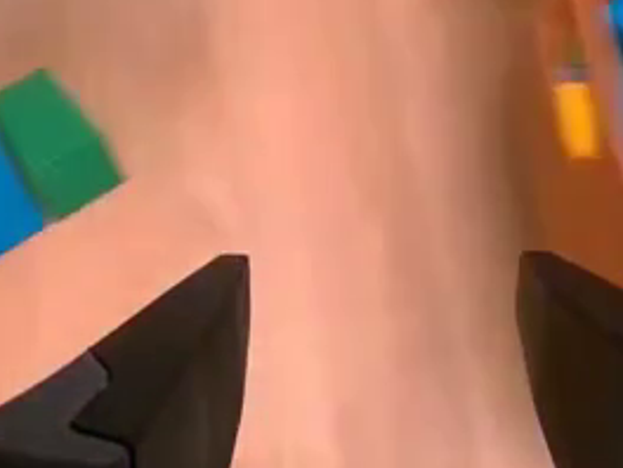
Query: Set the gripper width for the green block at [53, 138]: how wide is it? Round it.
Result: 3 centimetres.
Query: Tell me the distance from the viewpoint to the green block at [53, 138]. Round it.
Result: 28 centimetres.
